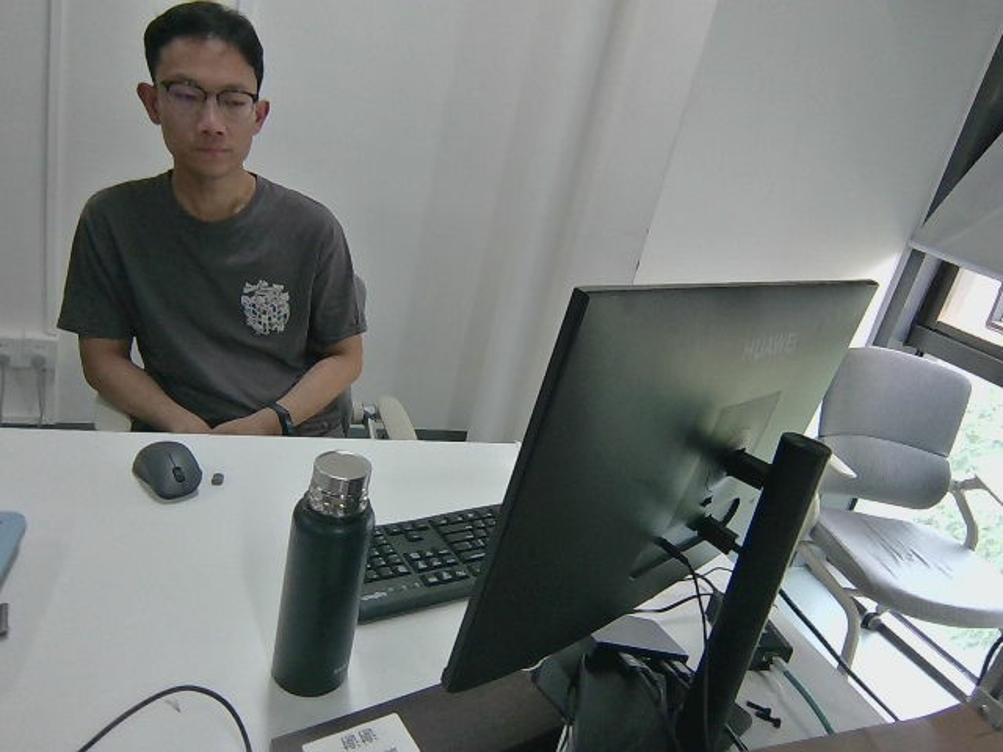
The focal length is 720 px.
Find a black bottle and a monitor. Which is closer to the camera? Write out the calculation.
Black bottle: at (333, 517), depth ≈ 60.4 cm
Monitor: at (666, 379), depth ≈ 50.6 cm
Depths: 50.6 < 60.4
Answer: monitor
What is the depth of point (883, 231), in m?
2.10
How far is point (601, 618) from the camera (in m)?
0.63
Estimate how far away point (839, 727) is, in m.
0.77
